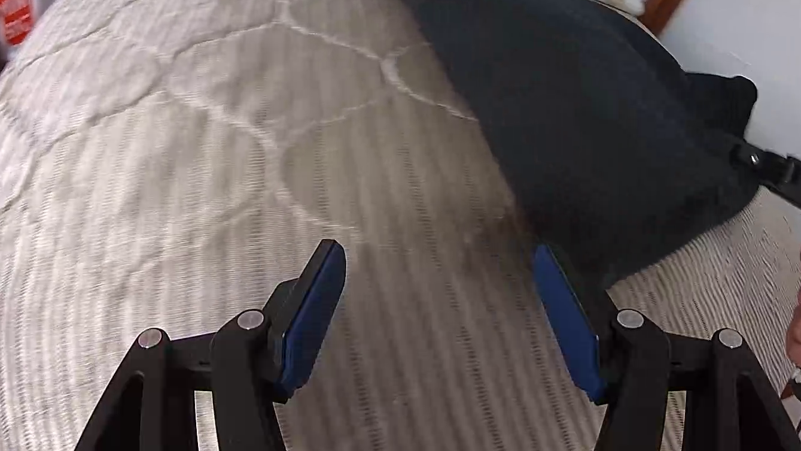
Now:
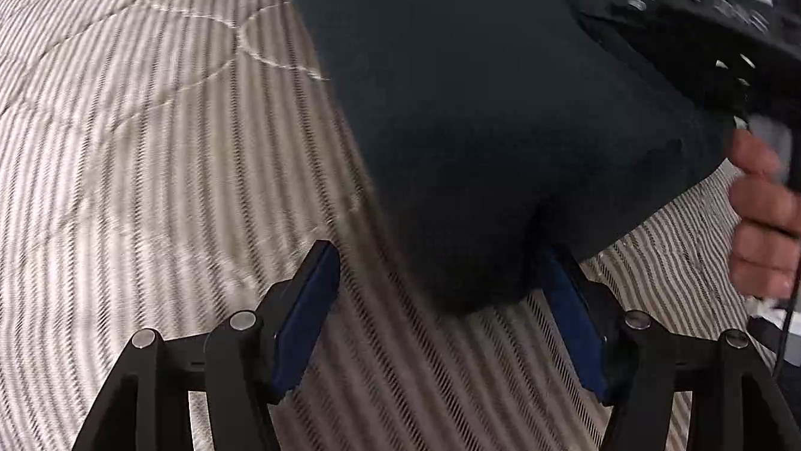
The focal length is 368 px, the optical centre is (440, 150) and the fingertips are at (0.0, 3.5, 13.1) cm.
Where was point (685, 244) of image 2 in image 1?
[714, 268]
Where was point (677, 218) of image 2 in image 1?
[707, 249]
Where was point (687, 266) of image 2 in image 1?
[712, 286]
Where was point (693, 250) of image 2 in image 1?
[720, 272]
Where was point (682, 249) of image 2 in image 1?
[711, 272]
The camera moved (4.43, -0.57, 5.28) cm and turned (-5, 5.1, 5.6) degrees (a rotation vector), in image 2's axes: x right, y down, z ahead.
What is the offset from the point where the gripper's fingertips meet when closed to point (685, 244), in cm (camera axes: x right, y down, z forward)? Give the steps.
In image 1: (714, 268)
Lens distortion: too large to triangulate
Estimated depth ≈ 17.1 cm
Right of the camera ≈ 14.0 cm
Down from the camera ≈ 5.4 cm
Offset = (right, down, depth) − fingertips = (14.0, 5.4, 17.1) − (0.0, 3.5, 13.1) = (14.0, 1.9, 4.0) cm
Between the fingers? no
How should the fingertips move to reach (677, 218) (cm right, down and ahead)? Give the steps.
In image 1: (707, 249)
Lens distortion: too large to triangulate
Estimated depth ≈ 18.3 cm
Right of the camera ≈ 14.1 cm
Down from the camera ≈ 4.1 cm
Offset = (right, down, depth) − fingertips = (14.1, 4.1, 18.3) − (0.0, 3.5, 13.1) = (14.1, 0.6, 5.2) cm
Between the fingers? no
